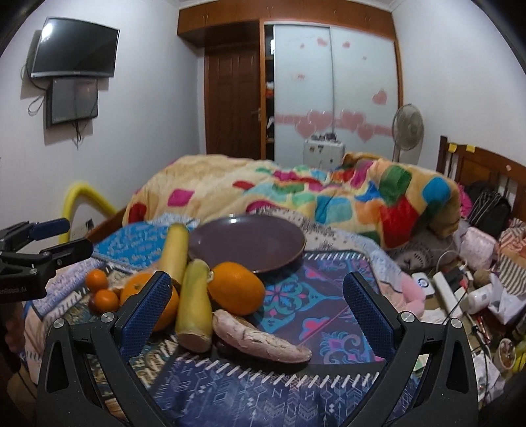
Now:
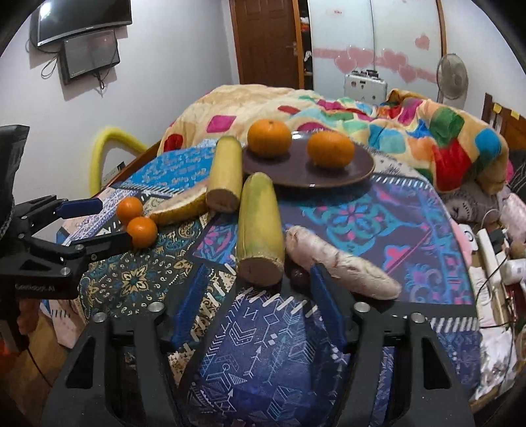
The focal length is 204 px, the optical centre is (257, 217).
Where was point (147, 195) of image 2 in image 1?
[111, 268]
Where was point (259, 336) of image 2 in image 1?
[192, 386]
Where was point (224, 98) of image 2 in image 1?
[185, 170]
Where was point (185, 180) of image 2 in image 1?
[143, 258]
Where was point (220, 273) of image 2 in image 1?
[166, 340]
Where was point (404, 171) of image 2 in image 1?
[338, 245]
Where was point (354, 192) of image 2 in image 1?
[283, 273]
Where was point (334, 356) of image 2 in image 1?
[249, 404]
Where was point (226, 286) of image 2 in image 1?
[170, 350]
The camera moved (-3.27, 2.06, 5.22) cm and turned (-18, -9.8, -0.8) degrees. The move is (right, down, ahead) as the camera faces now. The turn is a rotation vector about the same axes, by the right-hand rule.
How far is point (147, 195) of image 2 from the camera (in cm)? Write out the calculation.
Same point in image 1: (111, 268)
Lens distortion: too large to triangulate
Estimated depth ≈ 27.0 cm
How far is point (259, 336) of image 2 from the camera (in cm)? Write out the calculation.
Same point in image 1: (192, 386)
Lens distortion: too large to triangulate
Estimated depth ≈ 11.4 cm
